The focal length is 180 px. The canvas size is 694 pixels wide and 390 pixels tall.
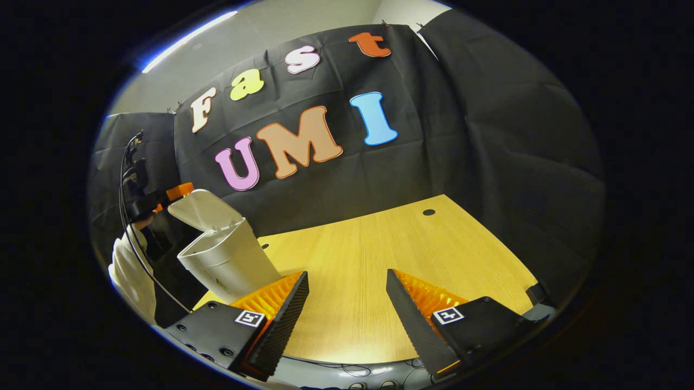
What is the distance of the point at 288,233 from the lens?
3.112 ft

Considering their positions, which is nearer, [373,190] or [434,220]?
[434,220]

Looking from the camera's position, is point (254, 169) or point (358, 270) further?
point (254, 169)

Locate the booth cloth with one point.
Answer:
[488,135]

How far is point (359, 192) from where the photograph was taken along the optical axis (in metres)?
0.862

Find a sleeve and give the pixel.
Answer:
(130,276)

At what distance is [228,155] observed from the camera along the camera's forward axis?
0.793m

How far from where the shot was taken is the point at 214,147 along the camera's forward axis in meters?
0.758

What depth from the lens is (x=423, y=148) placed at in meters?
0.737

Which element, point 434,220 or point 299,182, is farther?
point 299,182

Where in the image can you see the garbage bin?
(230, 265)

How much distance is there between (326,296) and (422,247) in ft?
1.099

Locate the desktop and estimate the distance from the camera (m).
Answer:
(379,254), 0.555 m

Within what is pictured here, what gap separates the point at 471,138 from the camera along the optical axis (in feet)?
2.196

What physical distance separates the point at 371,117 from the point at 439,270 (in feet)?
2.425

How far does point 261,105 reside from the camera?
0.706 meters

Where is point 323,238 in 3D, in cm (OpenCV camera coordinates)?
(-8.9, 13.1, 78.4)

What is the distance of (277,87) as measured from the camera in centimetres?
66.7

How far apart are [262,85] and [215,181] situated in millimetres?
683

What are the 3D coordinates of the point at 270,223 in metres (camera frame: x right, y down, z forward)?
(-0.420, 0.074, 0.972)

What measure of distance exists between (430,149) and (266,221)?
3.209 feet
